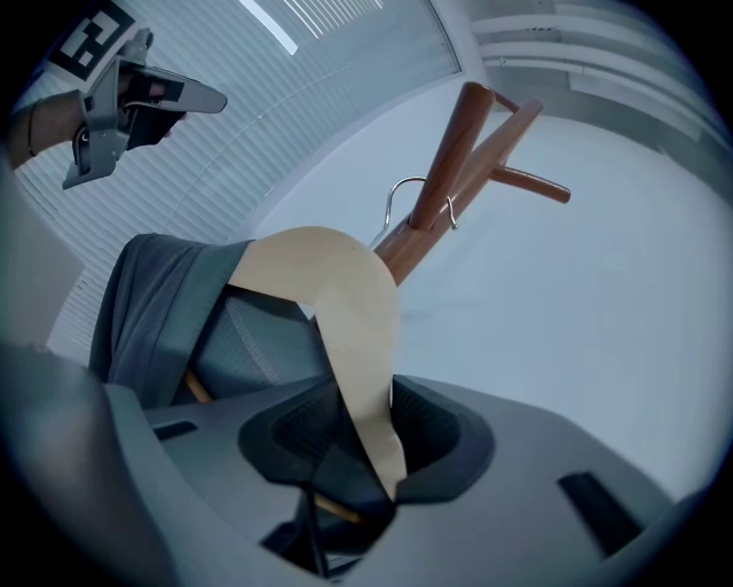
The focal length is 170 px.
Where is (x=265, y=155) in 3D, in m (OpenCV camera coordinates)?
(-0.228, -0.299, 0.291)

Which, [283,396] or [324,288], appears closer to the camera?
[283,396]

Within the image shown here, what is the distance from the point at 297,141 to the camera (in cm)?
31.0

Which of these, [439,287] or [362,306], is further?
[439,287]

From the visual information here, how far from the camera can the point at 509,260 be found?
302 millimetres

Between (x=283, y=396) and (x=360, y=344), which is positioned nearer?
(x=283, y=396)

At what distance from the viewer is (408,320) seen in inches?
14.68

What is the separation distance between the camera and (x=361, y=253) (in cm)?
11.2

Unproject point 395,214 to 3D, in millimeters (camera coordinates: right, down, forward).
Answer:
(76, -212, 459)

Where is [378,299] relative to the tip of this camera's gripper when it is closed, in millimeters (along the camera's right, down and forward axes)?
(13, -47, 2)

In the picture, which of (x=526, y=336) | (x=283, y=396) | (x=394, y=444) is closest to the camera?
(x=283, y=396)

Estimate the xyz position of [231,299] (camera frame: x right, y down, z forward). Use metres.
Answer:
(-0.101, 0.007, 0.109)

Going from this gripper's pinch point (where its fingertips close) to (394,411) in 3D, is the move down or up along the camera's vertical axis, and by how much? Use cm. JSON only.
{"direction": "down", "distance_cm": 2.4}

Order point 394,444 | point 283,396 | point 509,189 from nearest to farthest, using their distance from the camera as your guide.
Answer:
point 283,396 → point 394,444 → point 509,189

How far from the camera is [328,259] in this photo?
0.11 m

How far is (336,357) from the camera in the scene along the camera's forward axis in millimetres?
101

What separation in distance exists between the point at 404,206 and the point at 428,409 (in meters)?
0.48

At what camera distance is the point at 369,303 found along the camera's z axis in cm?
10.7

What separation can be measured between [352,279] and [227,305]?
0.10 meters

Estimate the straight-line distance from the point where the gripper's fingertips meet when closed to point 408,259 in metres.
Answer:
0.08

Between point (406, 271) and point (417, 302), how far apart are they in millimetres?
266

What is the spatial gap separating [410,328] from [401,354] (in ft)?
0.20

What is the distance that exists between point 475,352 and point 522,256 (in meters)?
0.22

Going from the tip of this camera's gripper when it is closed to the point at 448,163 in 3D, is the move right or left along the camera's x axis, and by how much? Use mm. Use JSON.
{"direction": "right", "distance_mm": 53}

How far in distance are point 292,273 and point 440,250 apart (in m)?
0.36

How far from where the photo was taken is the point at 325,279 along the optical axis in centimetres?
10.7

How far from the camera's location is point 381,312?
0.352 ft
